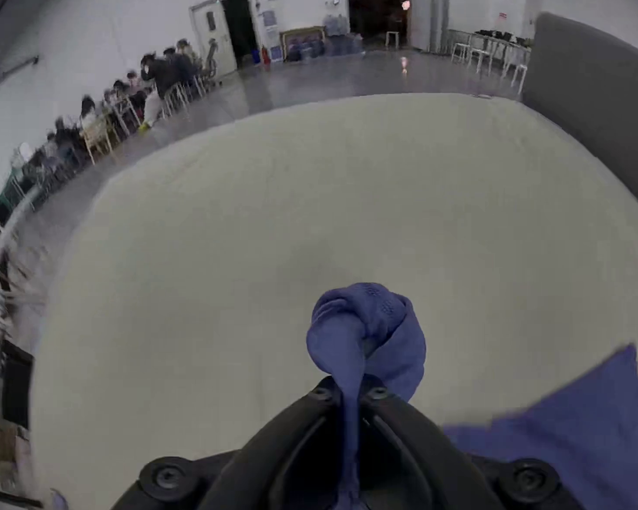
**Question:** the spot at pixel (133,308) or the spot at pixel (551,366) nearer to camera
**Answer:** the spot at pixel (551,366)

**Question:** Could you figure out which of the spot at pixel (205,447) and the spot at pixel (512,211) is farther away?
**Answer:** the spot at pixel (512,211)

**Question:** Work out how far the spot at pixel (514,239) is from the camera's viewpoint. Answer in cm.
**Answer:** about 34.0 centimeters

**Question:** How big is the depth gap between the spot at pixel (177,136) and the spot at pixel (313,293) in cm?
**Answer:** about 211.2 centimeters

